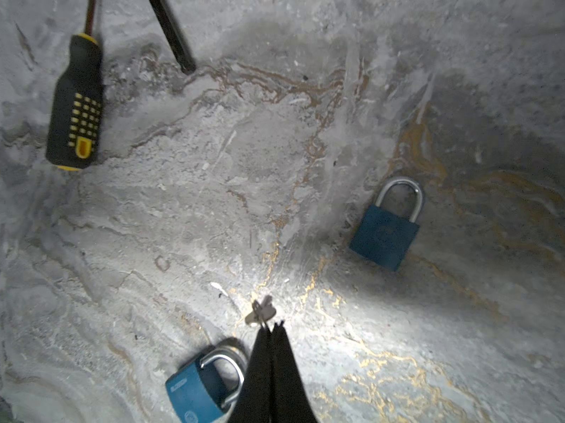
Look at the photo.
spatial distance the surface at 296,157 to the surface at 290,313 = 0.09 meters.
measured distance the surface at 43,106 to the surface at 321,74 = 0.26 meters.
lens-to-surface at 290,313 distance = 0.15 meters.
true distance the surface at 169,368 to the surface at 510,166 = 0.24 meters.
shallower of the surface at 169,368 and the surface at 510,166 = The surface at 510,166.
